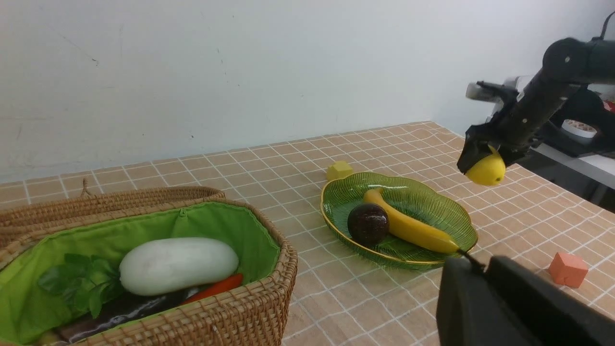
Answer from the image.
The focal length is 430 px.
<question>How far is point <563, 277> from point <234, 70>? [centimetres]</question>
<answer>roughly 66.5 cm</answer>
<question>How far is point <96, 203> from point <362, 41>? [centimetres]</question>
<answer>roughly 67.2 cm</answer>
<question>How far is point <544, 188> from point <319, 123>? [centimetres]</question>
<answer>roughly 53.7 cm</answer>
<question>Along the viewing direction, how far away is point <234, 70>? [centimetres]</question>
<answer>About 83.9 cm from the camera.</answer>
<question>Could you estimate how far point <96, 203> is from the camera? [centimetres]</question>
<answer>Roughly 59.6 cm.</answer>
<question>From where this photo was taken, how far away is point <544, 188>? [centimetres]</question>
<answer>Depth: 99.7 cm.</answer>
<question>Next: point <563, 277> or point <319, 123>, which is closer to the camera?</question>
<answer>It looks like point <563, 277> is nearer.</answer>
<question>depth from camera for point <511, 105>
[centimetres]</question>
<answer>63.0 cm or so.</answer>
